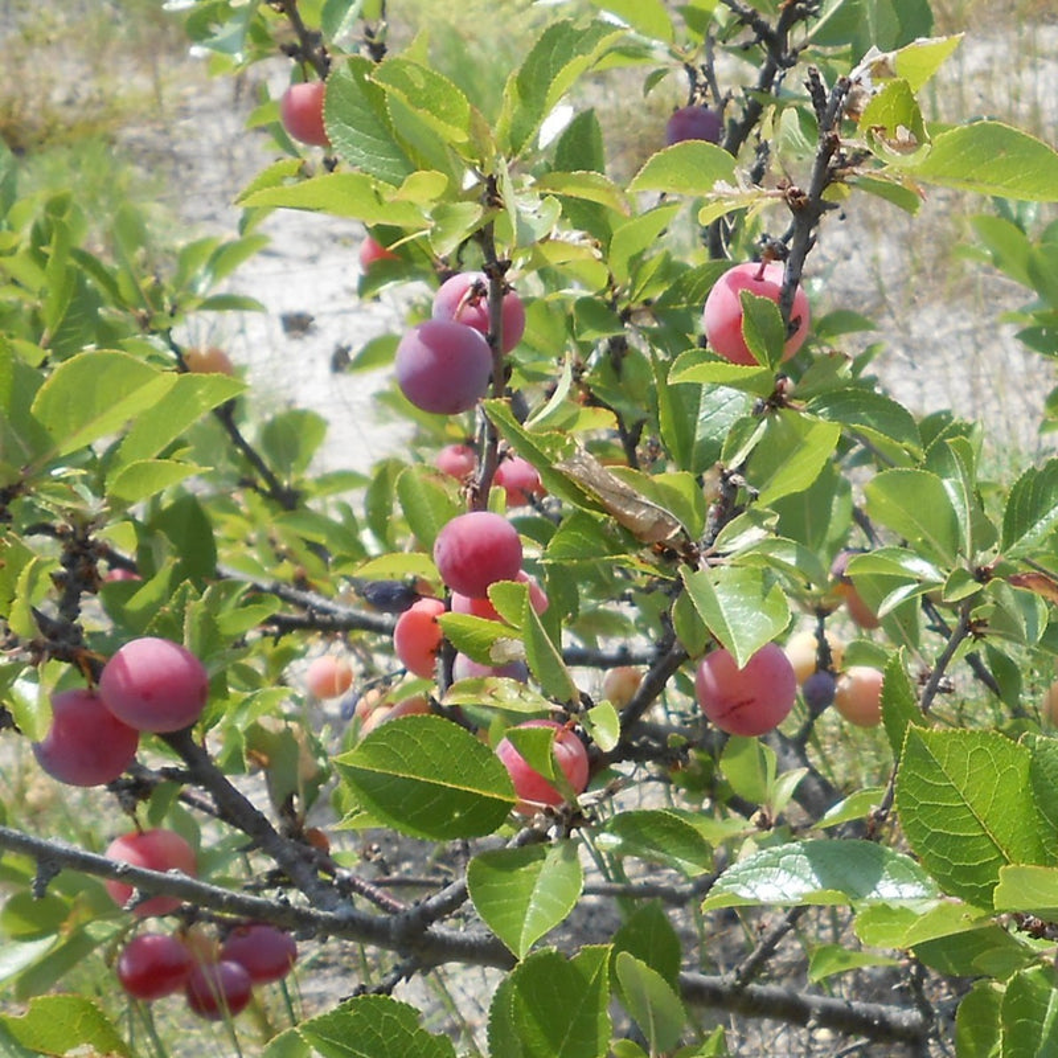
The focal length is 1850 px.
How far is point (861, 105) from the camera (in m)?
0.314
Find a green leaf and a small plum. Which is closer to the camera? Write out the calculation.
Green leaf: pixel (823, 876), depth ≈ 30.3 cm
Small plum: pixel (155, 685), depth ≈ 36.6 cm
Depths: 30.3 < 36.6
Closer to the camera: green leaf
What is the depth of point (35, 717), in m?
0.360
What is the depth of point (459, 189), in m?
0.345
